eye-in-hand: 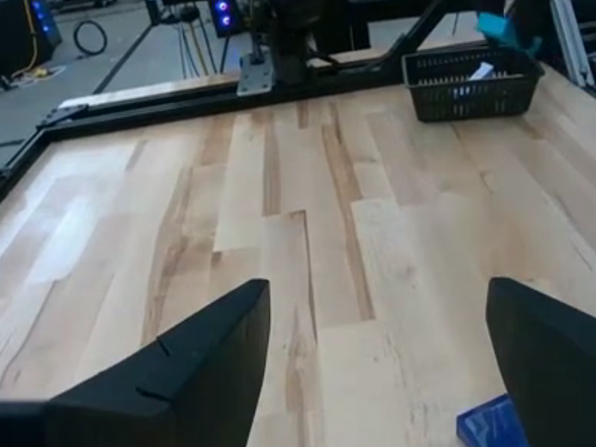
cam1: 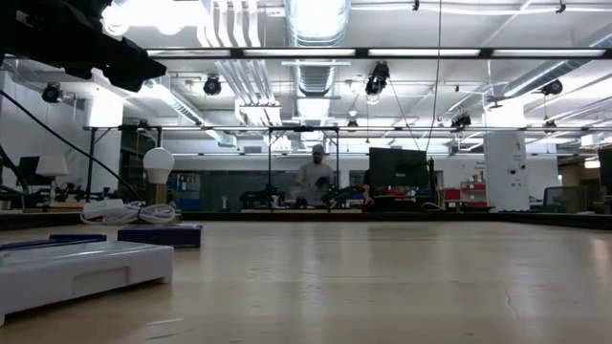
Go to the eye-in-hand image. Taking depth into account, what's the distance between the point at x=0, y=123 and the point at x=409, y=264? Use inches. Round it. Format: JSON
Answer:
{"estimate_in": 147}
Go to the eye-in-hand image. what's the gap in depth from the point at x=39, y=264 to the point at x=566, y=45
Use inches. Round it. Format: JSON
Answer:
{"estimate_in": 5}
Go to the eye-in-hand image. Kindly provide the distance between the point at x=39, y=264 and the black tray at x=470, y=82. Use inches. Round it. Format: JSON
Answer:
{"estimate_in": 19}
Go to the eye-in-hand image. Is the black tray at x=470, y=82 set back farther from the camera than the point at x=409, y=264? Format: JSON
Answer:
{"estimate": true}
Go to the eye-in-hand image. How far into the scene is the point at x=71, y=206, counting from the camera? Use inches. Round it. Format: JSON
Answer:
{"estimate_in": 22}
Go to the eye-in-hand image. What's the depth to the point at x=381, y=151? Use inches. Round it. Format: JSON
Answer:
{"estimate_in": 22}
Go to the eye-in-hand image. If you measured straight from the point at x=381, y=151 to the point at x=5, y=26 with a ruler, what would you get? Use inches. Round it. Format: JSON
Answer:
{"estimate_in": 163}
